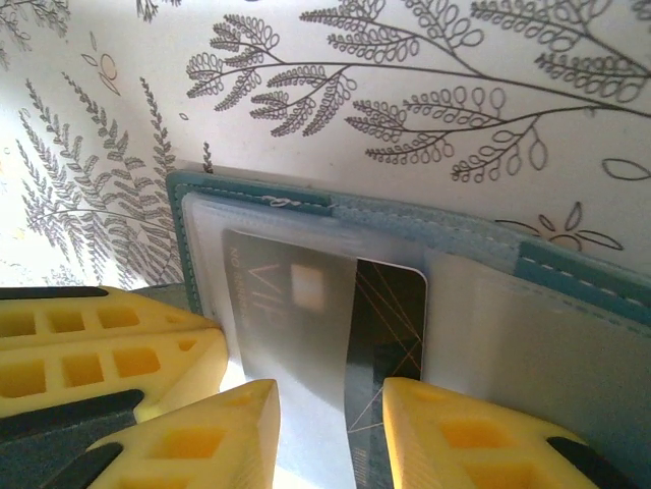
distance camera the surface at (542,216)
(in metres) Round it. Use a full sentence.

The distance from the camera to the surface at (542,216) is 0.07m.

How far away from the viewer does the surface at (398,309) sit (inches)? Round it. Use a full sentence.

In this image, the depth of the surface at (398,309) is roughly 3in.

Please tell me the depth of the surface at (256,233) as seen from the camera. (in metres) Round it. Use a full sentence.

From where the picture was taken, the surface at (256,233) is about 0.10m away.

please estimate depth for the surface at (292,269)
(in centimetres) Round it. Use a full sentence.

Seen from the camera, the surface at (292,269) lies at a depth of 10cm.

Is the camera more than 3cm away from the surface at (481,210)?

Yep.

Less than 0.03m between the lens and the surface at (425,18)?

Nope.

